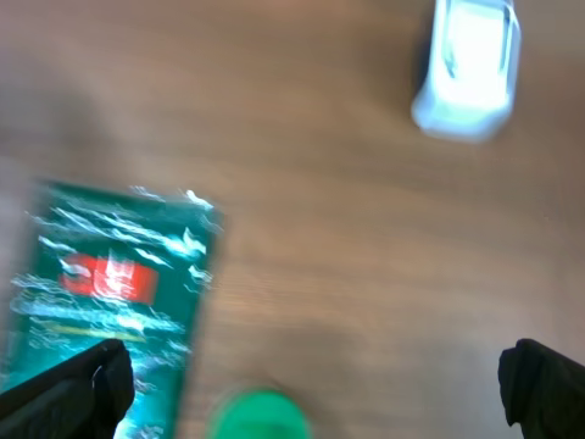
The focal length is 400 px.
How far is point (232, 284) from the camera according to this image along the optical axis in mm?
362

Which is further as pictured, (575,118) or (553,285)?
(575,118)

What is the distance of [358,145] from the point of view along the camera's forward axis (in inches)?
16.56

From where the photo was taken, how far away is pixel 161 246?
34.6 cm

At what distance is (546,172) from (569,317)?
0.556 feet

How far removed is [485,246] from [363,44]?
0.886 feet

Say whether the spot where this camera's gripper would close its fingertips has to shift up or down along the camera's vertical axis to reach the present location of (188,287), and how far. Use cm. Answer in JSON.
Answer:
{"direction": "down", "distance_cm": 2.3}

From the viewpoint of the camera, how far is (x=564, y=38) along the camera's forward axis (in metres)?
0.488

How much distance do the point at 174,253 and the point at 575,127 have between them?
1.647 feet

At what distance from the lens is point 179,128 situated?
0.396m

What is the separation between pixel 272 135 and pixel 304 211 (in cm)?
8.6

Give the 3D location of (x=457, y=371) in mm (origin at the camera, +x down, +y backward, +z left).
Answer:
(146, -368, -159)

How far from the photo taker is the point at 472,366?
1.219 ft

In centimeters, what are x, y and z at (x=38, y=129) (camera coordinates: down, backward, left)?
(-8.2, -37.6, 23.1)

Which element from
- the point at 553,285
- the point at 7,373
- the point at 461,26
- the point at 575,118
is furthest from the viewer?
the point at 575,118

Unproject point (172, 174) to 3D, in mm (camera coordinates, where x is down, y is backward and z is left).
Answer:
(-42, -382, 112)

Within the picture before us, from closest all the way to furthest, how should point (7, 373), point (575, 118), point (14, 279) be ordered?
point (7, 373), point (14, 279), point (575, 118)

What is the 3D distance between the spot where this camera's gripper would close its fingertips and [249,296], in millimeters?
272

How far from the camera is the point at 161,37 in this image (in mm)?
421

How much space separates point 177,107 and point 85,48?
0.108 meters

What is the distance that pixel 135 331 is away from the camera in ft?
1.066

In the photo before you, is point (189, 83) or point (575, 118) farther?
point (575, 118)

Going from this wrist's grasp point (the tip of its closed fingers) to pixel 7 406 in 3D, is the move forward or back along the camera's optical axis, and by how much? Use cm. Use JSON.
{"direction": "back", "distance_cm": 2.9}

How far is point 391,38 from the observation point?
467 millimetres

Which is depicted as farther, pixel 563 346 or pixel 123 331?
pixel 563 346

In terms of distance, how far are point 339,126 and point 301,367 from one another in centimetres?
24.7

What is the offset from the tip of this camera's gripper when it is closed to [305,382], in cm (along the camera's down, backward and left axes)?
(10.9, -25.1, -0.5)
